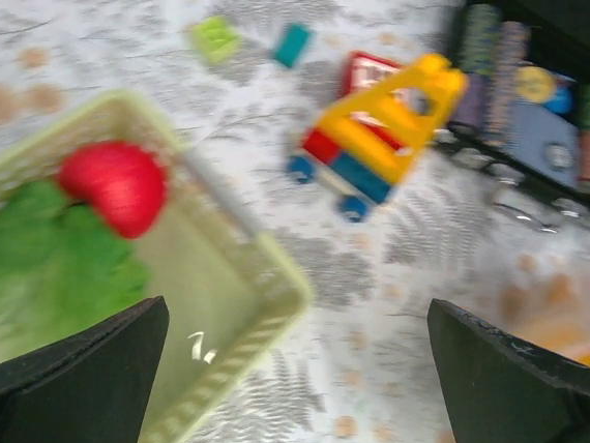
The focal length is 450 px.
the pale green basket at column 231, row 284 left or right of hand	Left
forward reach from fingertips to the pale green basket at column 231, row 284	145 mm
